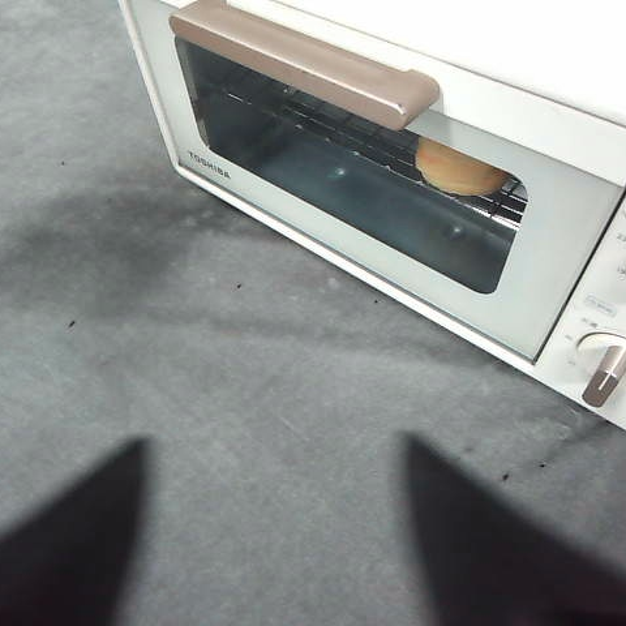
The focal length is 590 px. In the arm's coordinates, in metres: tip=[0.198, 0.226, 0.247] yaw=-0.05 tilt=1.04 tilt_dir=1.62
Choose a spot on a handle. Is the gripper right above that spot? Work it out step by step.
Handle: at (387, 97)
Where the gripper would land: below the picture
Error right in the picture ≈ 0.040 m
Error up in the picture ≈ 0.155 m
Picture right, in the arm's axes = (cos(yaw), sin(yaw)) = (cos(-0.05), sin(-0.05)) = (0.999, -0.050)
Picture up, in the arm's axes = (-sin(yaw), cos(yaw)) = (0.050, 0.999)
Move = error right × picture right + error up × picture up = 0.040 × (0.999, -0.050) + 0.155 × (0.050, 0.999) = (0.048, 0.153) m
Goal = tip + move = (0.198, 0.226) + (0.048, 0.153) = (0.246, 0.379) m
Distance to move = √(0.048² + 0.153²) = 0.160 m
Lined up (within 0.02 m)? 0.160 ≥ 0.02, so no
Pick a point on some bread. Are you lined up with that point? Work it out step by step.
Bread: at (446, 168)
Where the gripper would land: below the picture
Error right in the picture ≈ 0.077 m
Error up in the picture ≈ 0.201 m
Picture right, in the arm's axes = (cos(yaw), sin(yaw)) = (cos(-0.05), sin(-0.05)) = (0.999, -0.050)
Picture up, in the arm's axes = (-sin(yaw), cos(yaw)) = (0.050, 0.999)
Move = error right × picture right + error up × picture up = 0.077 × (0.999, -0.050) + 0.201 × (0.050, 0.999) = (0.087, 0.197) m
Goal = tip + move = (0.198, 0.226) + (0.087, 0.197) = (0.285, 0.423) m
Distance to move = √(0.087² + 0.197²) = 0.215 m
Lined up (within 0.02 m)? 0.215 ≥ 0.02, so no
